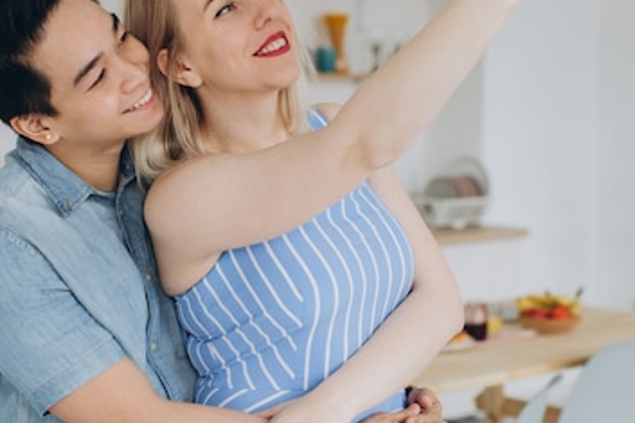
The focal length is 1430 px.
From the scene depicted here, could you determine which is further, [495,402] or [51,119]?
[495,402]

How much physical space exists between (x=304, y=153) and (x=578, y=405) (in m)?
2.22

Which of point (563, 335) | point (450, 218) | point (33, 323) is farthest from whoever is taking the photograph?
point (450, 218)

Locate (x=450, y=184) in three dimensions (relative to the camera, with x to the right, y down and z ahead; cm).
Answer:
(56, -11, 597)

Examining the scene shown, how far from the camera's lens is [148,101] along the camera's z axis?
5.33 feet

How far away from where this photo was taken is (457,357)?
3761 mm

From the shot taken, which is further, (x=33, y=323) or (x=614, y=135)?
(x=614, y=135)

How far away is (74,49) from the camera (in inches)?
61.3

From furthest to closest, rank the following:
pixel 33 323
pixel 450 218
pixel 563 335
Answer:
pixel 450 218
pixel 563 335
pixel 33 323

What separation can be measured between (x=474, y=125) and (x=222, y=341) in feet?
15.2

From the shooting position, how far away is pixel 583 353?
149 inches

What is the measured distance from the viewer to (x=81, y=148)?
1.63 metres

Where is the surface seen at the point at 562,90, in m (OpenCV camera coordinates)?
(1.13, -0.56, 6.58)

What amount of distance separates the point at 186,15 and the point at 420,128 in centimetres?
41

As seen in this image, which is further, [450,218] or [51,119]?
[450,218]

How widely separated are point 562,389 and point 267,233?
17.0 feet

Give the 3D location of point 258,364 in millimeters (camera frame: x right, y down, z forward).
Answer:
(-68, 176, 1647)

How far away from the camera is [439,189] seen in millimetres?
5983

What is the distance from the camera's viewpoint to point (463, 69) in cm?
137

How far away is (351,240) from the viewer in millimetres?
1645

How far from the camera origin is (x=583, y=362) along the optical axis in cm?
373

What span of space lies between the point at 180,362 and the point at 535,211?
195 inches

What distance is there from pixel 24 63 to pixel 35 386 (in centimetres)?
35
